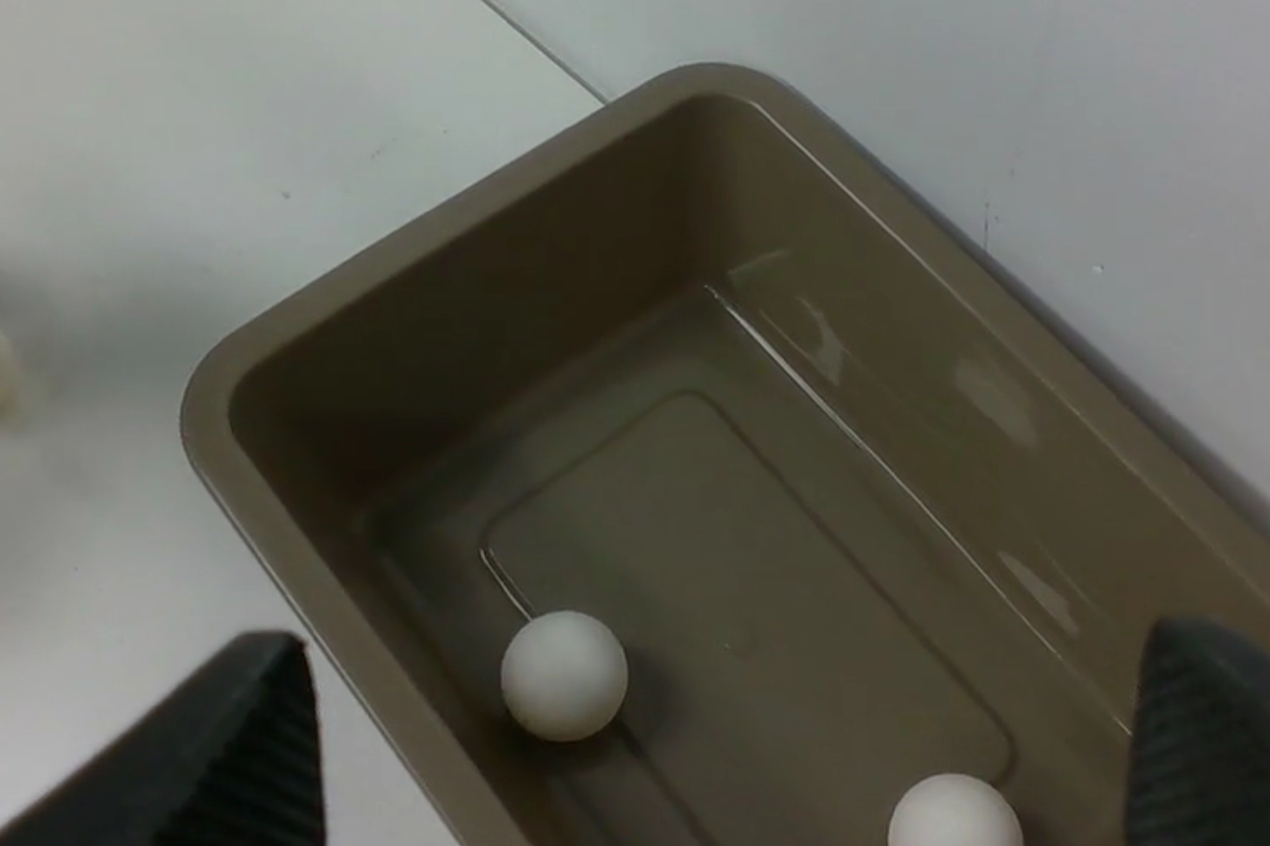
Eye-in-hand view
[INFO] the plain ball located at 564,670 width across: 4.0 centimetres.
